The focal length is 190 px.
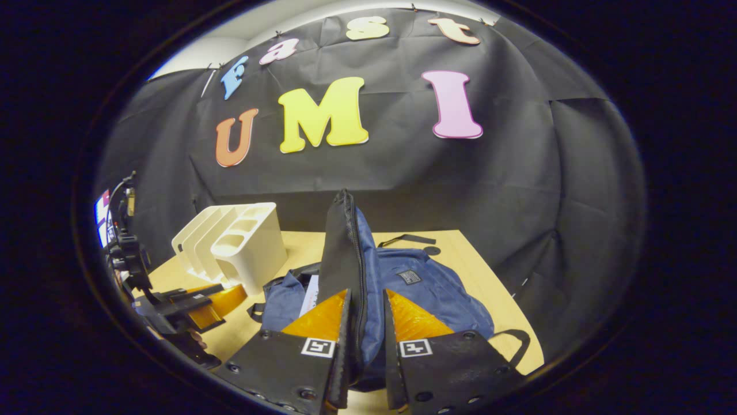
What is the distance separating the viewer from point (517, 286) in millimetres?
554

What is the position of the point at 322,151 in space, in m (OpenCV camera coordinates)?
(-0.146, -0.285, 0.594)

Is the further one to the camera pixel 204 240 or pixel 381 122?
pixel 381 122

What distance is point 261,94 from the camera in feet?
1.85

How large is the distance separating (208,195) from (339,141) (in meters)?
0.86

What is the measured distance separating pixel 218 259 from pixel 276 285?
159 millimetres

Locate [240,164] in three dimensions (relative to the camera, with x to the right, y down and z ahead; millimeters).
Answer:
(-567, -311, 689)

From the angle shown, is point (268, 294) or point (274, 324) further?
point (268, 294)

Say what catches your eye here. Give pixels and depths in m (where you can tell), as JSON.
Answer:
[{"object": "bookshelf", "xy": [235, 244]}, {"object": "book", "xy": [310, 291], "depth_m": 0.326}, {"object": "lit monitor", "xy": [100, 216]}, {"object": "schoolbag", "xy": [437, 294], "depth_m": 0.288}, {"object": "black strap", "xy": [421, 240], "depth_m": 0.596}]

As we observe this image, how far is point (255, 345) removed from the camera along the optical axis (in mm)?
54

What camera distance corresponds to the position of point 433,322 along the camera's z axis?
0.284 ft

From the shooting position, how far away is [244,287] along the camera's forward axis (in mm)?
353

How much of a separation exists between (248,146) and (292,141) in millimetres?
257

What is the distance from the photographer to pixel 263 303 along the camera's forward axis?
32.8 centimetres

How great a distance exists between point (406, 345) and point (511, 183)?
645 millimetres

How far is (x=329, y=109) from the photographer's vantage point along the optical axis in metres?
0.53

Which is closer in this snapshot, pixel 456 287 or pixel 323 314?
pixel 323 314

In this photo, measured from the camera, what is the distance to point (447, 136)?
46.0cm
